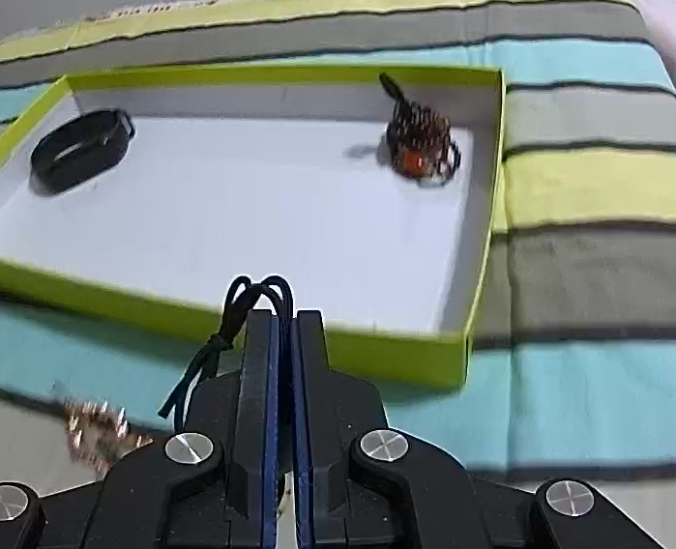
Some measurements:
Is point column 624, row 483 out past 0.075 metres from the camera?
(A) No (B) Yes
(B)
